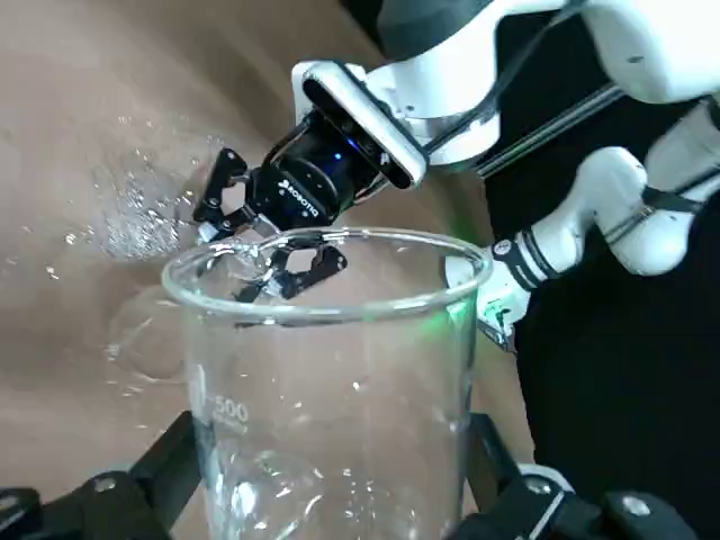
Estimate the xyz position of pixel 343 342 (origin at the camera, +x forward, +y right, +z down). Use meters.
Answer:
(0.122, -0.005, 0.018)

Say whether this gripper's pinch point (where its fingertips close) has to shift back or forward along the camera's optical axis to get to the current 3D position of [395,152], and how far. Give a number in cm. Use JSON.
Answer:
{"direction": "forward", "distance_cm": 18.2}

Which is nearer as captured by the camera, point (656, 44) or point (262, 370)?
point (262, 370)

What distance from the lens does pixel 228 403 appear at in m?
0.125

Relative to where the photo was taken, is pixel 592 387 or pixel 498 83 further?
pixel 592 387

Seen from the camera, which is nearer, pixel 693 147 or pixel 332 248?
pixel 332 248

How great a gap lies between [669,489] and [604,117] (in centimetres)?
103.7

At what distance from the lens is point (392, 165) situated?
34.5cm

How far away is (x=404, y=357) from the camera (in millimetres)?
127

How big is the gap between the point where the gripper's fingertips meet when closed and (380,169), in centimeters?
24.1

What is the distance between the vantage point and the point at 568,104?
1.339 metres

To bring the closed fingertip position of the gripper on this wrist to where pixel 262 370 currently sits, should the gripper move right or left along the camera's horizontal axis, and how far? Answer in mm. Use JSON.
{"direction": "left", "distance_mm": 20}

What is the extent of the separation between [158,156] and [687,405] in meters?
0.893

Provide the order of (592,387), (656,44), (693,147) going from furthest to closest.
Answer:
(592,387)
(693,147)
(656,44)

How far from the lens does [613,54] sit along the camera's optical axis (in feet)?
1.401

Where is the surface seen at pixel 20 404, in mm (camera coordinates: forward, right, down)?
(293, -231, 87)

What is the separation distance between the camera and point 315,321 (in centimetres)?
11.4

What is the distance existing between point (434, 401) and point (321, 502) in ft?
0.168

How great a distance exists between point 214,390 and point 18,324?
278 millimetres

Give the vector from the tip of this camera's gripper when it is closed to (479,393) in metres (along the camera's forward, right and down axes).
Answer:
(0.649, 0.226, 0.165)

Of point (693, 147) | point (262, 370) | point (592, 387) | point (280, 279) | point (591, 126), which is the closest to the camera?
point (262, 370)

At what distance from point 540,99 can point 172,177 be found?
1221mm

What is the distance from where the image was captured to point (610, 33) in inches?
16.27

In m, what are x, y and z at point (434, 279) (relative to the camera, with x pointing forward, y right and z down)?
(0.196, 0.033, 0.001)

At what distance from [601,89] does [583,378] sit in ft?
2.992

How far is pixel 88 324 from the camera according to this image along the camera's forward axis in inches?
13.67

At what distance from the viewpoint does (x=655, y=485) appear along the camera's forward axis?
0.726m
